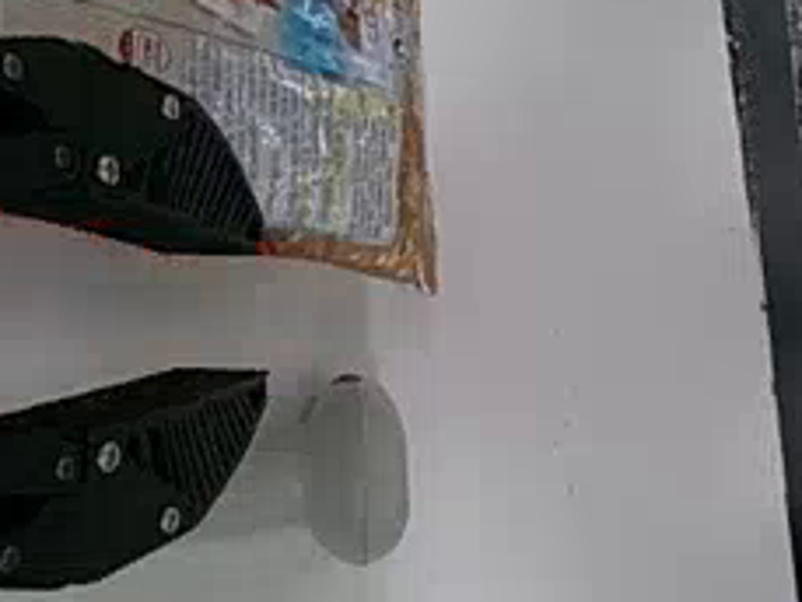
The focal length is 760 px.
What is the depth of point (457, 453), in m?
0.37
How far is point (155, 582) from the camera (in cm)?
27.2
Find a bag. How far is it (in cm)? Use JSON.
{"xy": [330, 155], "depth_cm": 28.9}
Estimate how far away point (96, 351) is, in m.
0.27
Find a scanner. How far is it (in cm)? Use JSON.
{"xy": [358, 470], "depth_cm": 25.4}
